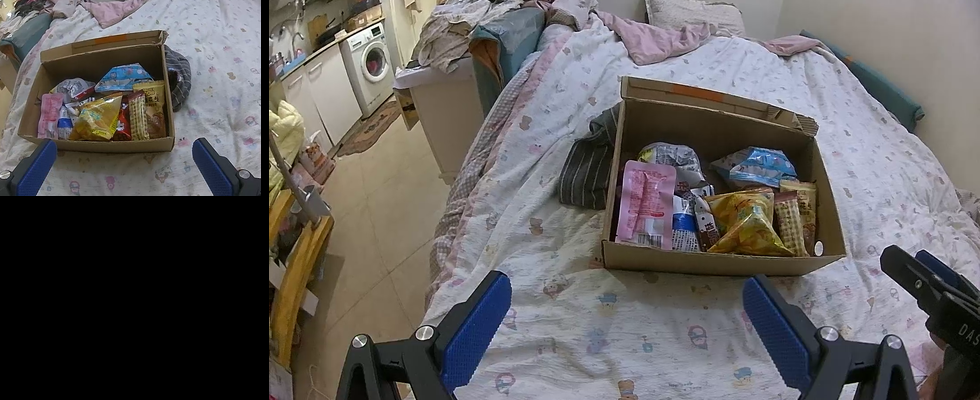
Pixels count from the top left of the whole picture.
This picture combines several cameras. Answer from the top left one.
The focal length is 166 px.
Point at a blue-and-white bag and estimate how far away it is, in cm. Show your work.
Position in the image: (124, 79)
Endpoints: (97, 82), (149, 74)
Apparent span = √((149 − 97)² + (82 − 74)²) = 53 px
Physical span ≈ 9.9 cm
Distance from the camera = focal length × physical span ÷ apparent span = 166 × 9.9 ÷ 53 = 31.0 cm
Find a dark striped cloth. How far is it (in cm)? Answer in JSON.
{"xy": [180, 80], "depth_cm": 32.5}
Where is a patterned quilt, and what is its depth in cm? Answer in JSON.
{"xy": [252, 75], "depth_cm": 32.4}
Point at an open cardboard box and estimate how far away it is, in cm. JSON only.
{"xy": [104, 146], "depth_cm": 24.4}
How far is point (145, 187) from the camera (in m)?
0.235
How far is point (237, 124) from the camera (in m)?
0.267
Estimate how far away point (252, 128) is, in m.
0.242
